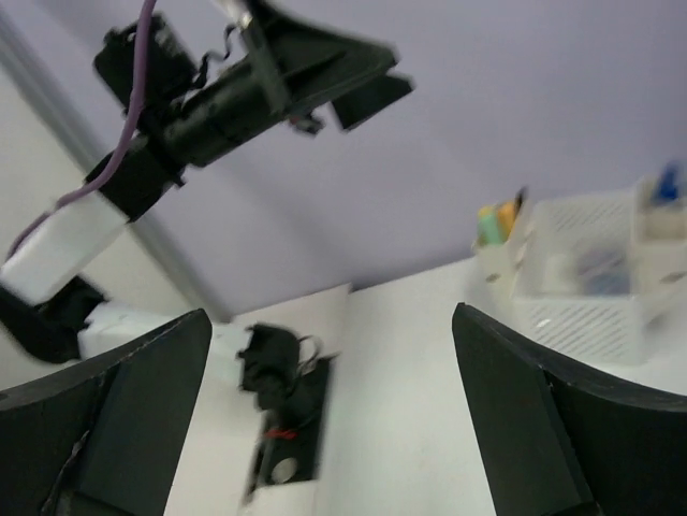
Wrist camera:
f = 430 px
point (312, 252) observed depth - 77.6 centimetres.
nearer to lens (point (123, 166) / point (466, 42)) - Point (123, 166).
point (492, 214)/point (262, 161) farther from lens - Point (262, 161).
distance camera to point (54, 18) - 58.1 centimetres.
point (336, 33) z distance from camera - 28.7 centimetres.
